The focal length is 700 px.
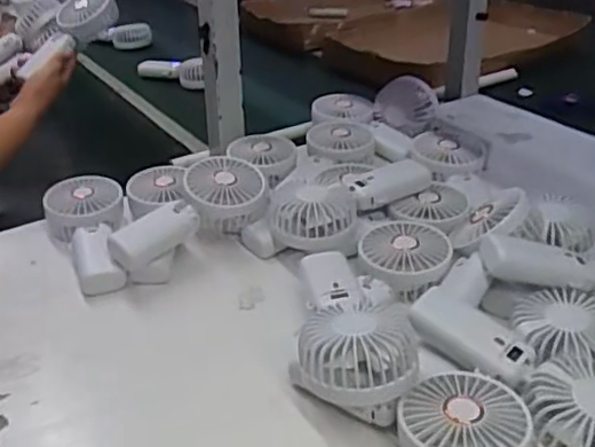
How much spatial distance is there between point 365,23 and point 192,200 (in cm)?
97.8

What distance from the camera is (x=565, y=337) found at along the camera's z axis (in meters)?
0.59

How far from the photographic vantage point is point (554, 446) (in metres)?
0.51

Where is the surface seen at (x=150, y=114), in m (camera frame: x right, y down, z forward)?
(-0.256, -0.190, 1.197)

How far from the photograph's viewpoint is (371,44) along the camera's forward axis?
63.35 inches

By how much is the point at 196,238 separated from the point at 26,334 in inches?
7.79

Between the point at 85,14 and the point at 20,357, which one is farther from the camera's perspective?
the point at 85,14

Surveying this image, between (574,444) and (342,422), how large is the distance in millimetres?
160

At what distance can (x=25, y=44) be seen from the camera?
109.0 cm

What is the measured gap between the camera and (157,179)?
81.2 centimetres

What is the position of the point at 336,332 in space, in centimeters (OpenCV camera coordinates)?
(2.8, 8.0, 53.2)

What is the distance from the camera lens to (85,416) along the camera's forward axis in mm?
559

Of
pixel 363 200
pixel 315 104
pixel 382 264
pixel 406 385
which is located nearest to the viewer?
pixel 406 385

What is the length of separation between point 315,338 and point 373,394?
0.06m

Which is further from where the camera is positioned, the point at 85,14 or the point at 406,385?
the point at 85,14

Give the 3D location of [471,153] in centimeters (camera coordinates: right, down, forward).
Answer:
(21.4, -8.8, 88.7)

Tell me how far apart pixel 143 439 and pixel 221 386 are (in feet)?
0.26

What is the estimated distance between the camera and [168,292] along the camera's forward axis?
2.305 feet

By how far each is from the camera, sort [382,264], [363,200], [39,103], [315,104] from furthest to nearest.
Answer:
[315,104] → [39,103] → [363,200] → [382,264]

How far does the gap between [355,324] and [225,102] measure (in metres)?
0.48

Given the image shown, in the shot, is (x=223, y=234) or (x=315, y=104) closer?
(x=223, y=234)

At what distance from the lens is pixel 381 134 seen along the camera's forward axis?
982mm

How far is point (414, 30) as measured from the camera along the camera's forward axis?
1.62m
